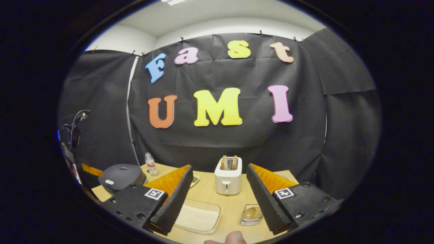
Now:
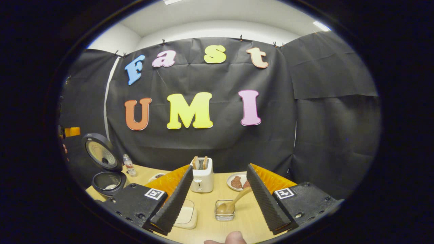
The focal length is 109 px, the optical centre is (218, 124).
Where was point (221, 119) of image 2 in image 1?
[251, 116]
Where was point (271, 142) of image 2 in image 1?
[302, 141]
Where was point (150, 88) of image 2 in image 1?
[174, 85]
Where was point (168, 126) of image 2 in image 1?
[195, 124]
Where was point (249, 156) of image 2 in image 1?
[280, 155]
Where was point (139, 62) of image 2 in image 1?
[160, 60]
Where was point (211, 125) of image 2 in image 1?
[240, 122]
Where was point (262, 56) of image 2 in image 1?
[286, 50]
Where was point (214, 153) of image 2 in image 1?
[244, 152]
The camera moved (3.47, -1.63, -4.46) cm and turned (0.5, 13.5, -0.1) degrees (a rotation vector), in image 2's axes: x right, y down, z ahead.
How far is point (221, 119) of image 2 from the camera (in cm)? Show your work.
In image 1: (251, 116)
Lens distortion: small
Corrected for the turn = (251, 116) rotated by (-0.5, -13.5, 0.1) degrees = (224, 117)
Parallax in x = 224 - 221 = 3 px, too small to triangulate
Depth by eye ~ 82.3 cm
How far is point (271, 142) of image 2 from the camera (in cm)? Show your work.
In image 1: (302, 141)
Lens distortion: too large to triangulate
Depth by eye ~ 84.4 cm
